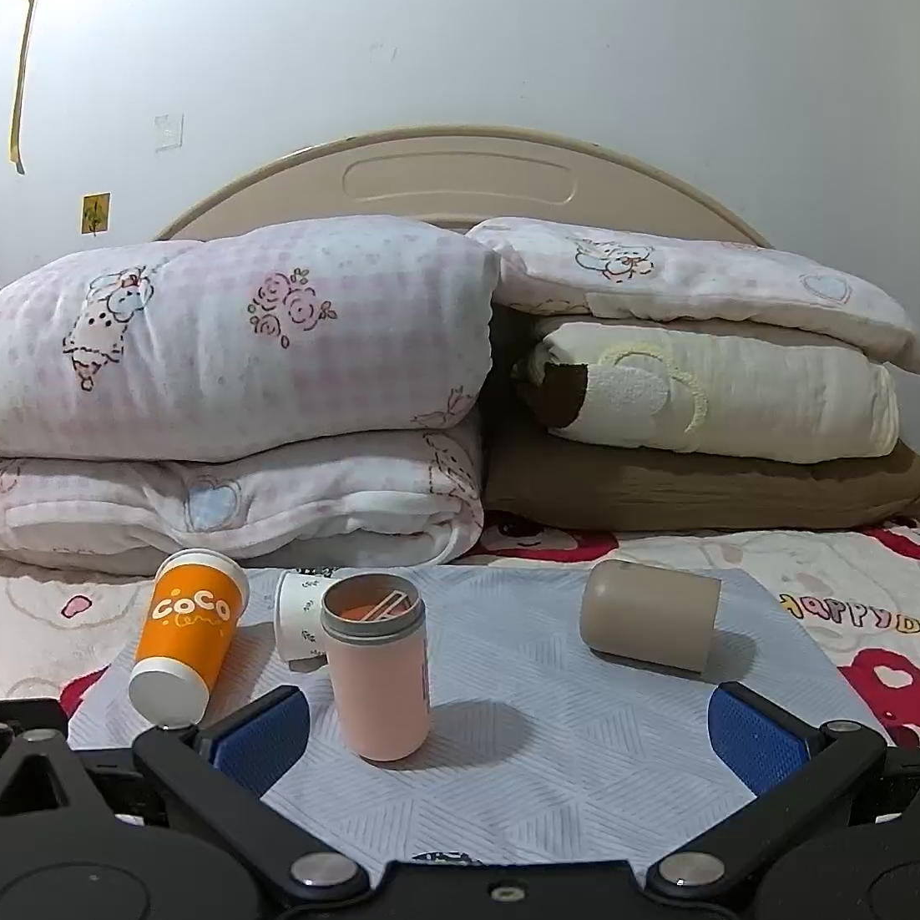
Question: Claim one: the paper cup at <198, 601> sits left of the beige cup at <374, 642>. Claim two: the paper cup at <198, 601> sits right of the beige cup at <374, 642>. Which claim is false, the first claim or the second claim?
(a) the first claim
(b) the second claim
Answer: (b)

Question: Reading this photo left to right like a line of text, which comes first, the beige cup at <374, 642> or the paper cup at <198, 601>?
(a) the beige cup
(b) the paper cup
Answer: (b)

